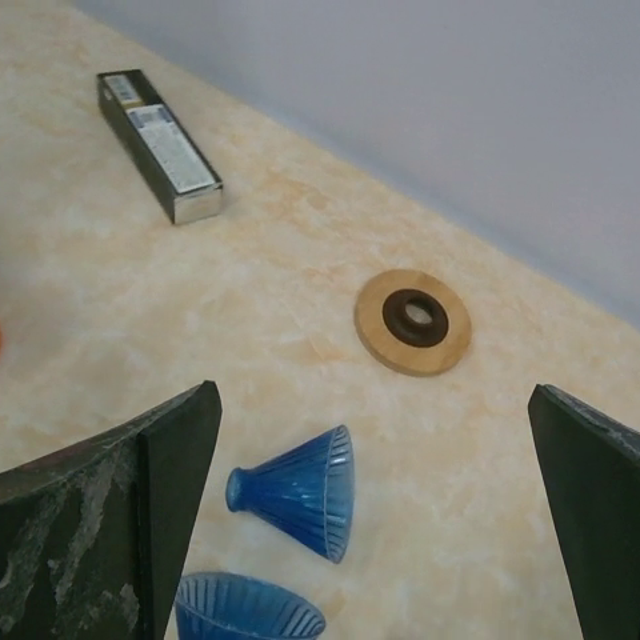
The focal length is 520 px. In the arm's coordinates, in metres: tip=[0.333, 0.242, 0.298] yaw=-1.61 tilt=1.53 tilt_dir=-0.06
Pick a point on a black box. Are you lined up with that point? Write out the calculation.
Black box: pixel (176, 170)
Spot straight below the gripper: (262, 586)
Error right in the image ≈ -0.134 m
Error up in the image ≈ 0.344 m
Image right, in the arm's axes = (cos(yaw), sin(yaw)) = (cos(-1.61), sin(-1.61)) = (-0.039, -0.999)
Image up, in the arm's axes = (-sin(yaw), cos(yaw)) = (0.999, -0.039)
Move = error right * image right + error up * image up = -0.134 * (-0.039, -0.999) + 0.344 * (0.999, -0.039) = (0.349, 0.120) m
New position = tip + move = (0.333, 0.242) + (0.349, 0.120) = (0.682, 0.362) m
Length of the move = sqrt(0.349^2 + 0.120^2) = 0.369 m
Lined up (within 0.02 m)? 0.369 >= 0.02, so no
